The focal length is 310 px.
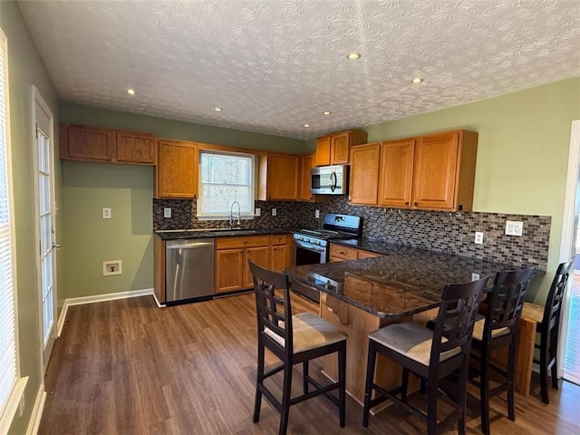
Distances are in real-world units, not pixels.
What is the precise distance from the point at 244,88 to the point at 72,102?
215 centimetres

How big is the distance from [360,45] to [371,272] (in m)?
1.57

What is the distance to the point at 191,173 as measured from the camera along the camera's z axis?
4.11 meters

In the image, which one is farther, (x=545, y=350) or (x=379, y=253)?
(x=379, y=253)

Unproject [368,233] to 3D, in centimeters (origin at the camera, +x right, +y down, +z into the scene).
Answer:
(109, 22, 429)

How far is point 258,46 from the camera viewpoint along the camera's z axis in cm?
203

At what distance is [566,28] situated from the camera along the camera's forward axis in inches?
67.2

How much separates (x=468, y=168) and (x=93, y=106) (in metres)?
4.16

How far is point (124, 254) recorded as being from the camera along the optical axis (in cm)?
403

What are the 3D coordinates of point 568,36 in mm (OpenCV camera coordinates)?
(1615, -1048, 1792)

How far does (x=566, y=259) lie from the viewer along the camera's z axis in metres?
2.46

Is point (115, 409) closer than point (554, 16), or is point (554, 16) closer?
point (554, 16)

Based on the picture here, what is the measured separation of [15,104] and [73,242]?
8.34 feet

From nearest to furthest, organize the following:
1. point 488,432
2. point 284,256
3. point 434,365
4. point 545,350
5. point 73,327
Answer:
point 434,365 → point 488,432 → point 545,350 → point 73,327 → point 284,256

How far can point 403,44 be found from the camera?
195cm

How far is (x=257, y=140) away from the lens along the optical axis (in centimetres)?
490

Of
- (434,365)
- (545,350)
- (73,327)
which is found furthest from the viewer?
(73,327)

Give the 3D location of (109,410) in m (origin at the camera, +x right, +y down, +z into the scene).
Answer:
(-1.18, 1.26, 2.02)

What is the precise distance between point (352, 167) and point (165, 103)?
238cm

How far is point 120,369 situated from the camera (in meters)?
2.49

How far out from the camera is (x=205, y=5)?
161 centimetres

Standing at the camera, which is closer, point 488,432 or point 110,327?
point 488,432

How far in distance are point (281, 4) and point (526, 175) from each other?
8.23 feet
